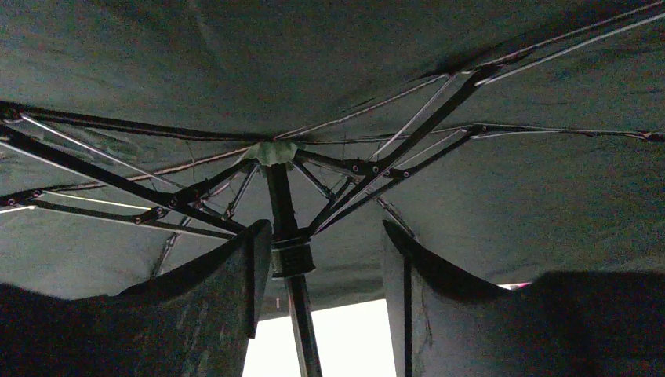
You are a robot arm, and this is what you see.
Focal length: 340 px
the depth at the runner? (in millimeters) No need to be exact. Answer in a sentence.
The distance between the camera and the runner comes out to 150 mm.

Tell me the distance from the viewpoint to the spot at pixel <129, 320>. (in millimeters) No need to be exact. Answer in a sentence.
The distance between the camera and the spot at pixel <129, 320> comes out to 50 mm.

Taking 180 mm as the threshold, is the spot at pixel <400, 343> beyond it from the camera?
No

